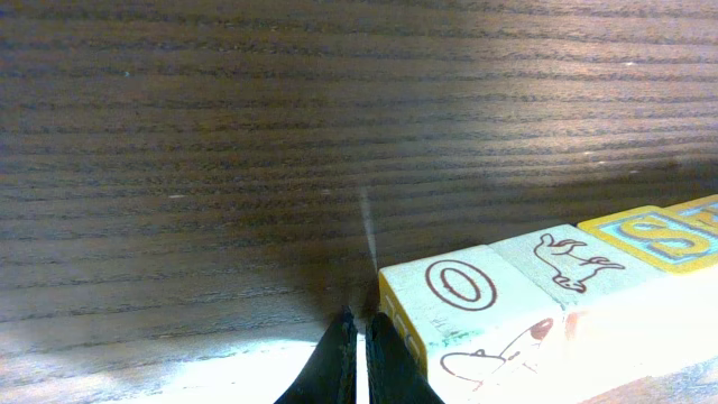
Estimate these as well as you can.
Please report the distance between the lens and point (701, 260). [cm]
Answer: around 8.8 cm
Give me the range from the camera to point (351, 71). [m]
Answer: around 0.075 m
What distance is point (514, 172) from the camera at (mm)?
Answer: around 95 mm
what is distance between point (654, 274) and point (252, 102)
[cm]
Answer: around 9.8 cm
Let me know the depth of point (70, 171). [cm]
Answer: around 6.7 cm
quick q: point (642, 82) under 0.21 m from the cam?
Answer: yes
